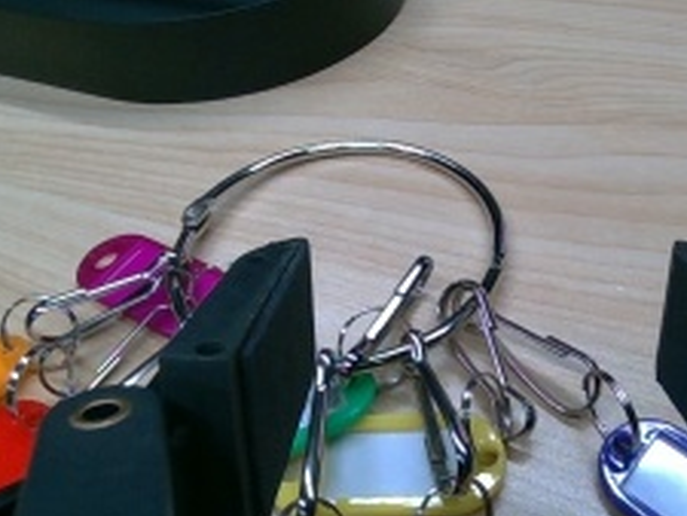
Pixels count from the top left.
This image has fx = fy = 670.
Prompt: Need depth of the spot at pixel (248, 50) from the camera.
Response: about 22.3 centimeters

Prompt: What's the distance from my viewpoint to the spot at pixel (44, 62)?
Response: about 24.7 centimeters

Prompt: What's the camera depth reading for the spot at pixel (135, 172)?
Response: about 21.4 centimeters

Prompt: Distance of the spot at pixel (300, 486) from the lens?
Response: about 12.0 centimeters

Prompt: Determine the distance from the spot at pixel (300, 486) to the spot at pixel (44, 62).
Response: about 19.3 centimeters

